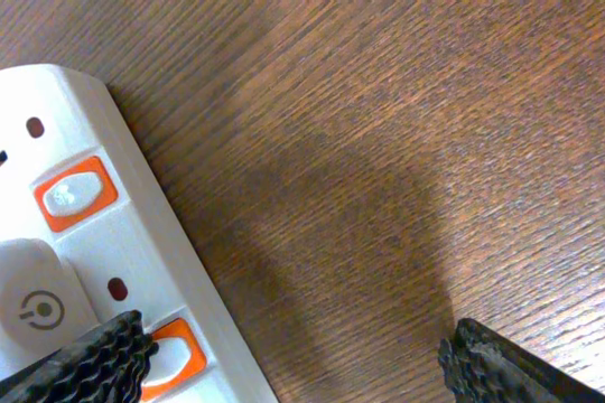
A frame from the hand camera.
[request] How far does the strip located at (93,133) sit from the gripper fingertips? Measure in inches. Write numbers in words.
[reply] Three inches
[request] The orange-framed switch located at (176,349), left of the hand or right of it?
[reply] Left
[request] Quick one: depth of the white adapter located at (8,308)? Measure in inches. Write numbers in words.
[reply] Three inches
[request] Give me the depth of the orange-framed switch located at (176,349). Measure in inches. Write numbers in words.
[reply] Four inches
